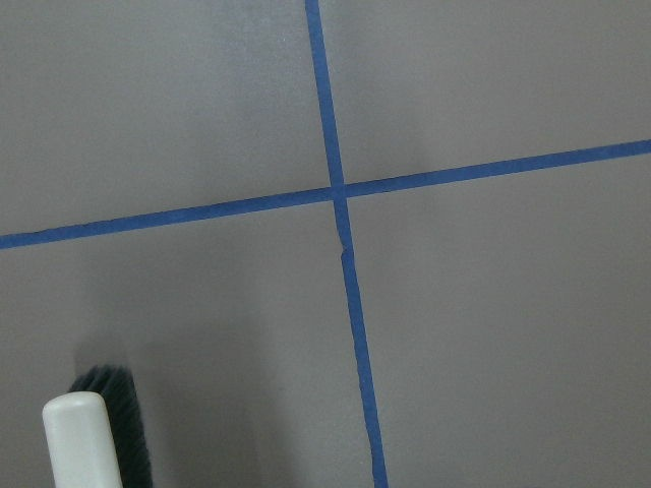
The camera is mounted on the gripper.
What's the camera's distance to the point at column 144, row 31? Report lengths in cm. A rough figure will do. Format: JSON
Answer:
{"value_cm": 35}
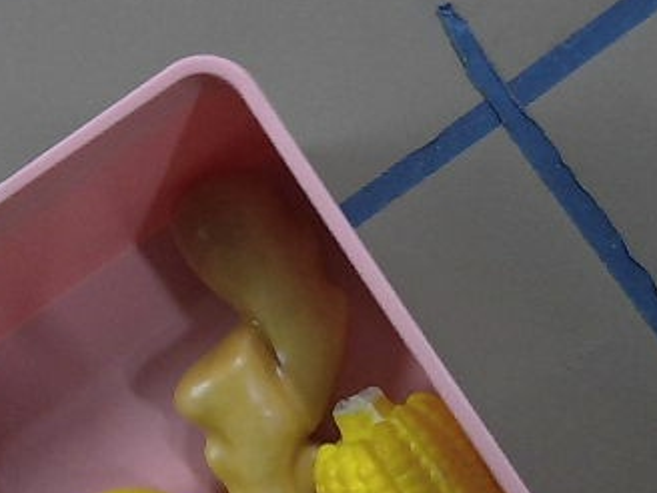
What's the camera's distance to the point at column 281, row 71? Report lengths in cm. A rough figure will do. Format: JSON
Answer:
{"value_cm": 32}
